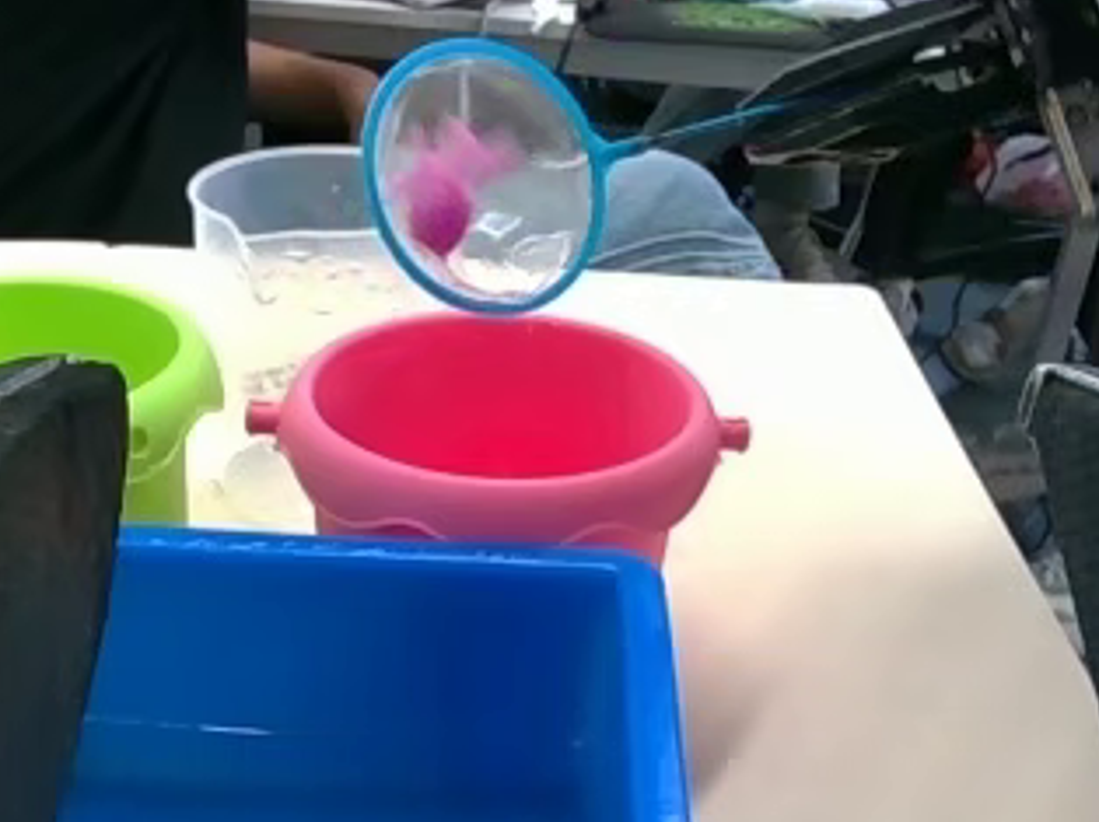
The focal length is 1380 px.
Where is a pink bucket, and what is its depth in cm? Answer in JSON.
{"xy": [470, 428], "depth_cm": 41.9}
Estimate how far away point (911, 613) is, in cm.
44.8
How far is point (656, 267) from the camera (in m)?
0.882
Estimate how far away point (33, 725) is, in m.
0.077
